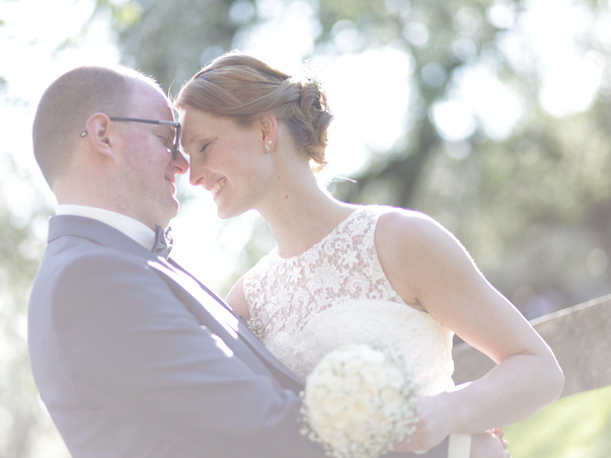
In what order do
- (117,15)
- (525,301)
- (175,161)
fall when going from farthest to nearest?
(525,301) > (117,15) > (175,161)

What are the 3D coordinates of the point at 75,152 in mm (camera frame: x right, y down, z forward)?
(-927, -308, 2448)

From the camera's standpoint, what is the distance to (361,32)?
13.9m

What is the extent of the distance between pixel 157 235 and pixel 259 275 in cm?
98

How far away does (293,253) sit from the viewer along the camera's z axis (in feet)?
10.3

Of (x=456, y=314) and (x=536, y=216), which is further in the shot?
(x=536, y=216)

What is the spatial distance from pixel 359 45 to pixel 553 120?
24.0 ft

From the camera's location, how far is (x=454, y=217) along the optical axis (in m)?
12.8

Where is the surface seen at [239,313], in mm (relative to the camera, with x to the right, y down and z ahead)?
(-366, 470, 3365)

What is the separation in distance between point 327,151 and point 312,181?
244mm

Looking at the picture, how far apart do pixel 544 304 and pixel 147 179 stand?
31253 millimetres

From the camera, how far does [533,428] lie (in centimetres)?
623

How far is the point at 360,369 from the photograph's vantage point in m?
1.82

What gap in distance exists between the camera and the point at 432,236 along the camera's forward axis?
2.54 m

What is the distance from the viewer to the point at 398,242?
2625 millimetres

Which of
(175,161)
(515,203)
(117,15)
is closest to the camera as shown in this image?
(175,161)

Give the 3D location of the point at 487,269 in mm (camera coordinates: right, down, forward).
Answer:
(5719, 1255, 18917)

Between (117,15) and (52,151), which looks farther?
(117,15)

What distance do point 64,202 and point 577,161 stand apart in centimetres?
1869

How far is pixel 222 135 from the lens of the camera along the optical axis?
2934 mm

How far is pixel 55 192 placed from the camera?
2.50 m

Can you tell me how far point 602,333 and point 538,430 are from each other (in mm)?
3272

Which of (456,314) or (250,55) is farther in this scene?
(250,55)
